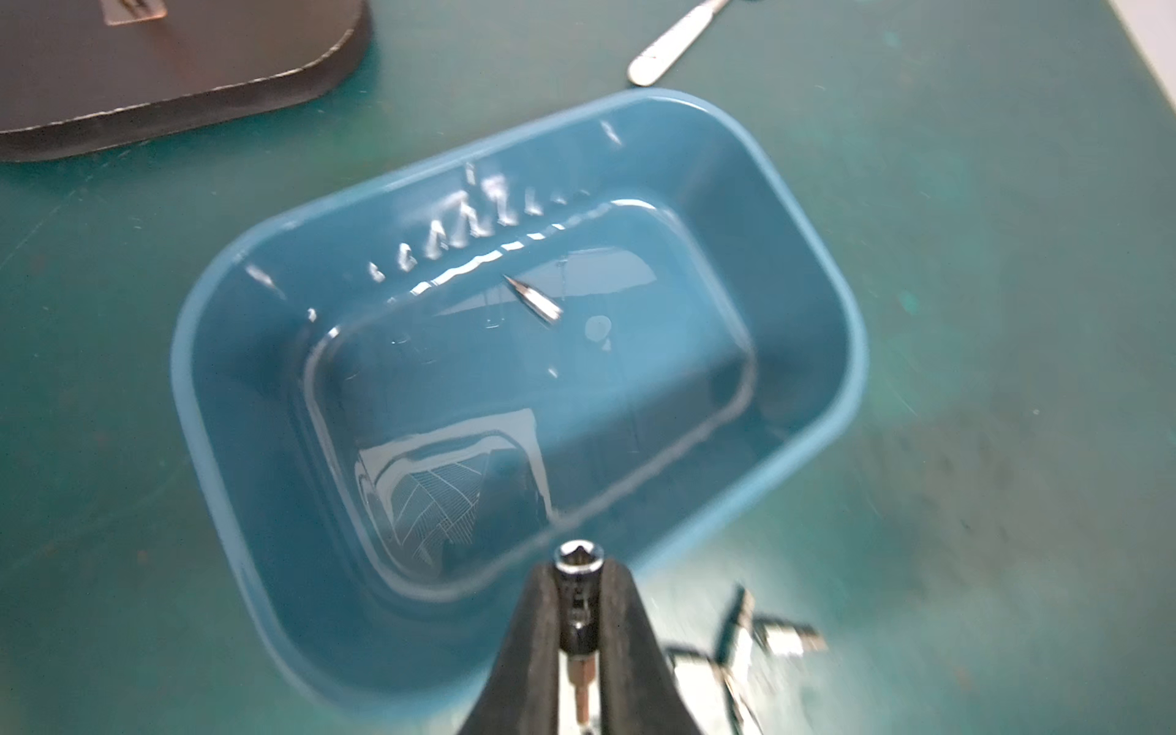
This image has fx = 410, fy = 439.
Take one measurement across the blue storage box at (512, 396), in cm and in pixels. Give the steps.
Real size: about 23.9 cm
Edges: (215, 523), (831, 261)
Apparent size = sqrt((831 - 215)^2 + (523 - 261)^2) = 669 px
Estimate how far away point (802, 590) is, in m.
0.209
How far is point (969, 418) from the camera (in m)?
0.250
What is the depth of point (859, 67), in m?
0.305
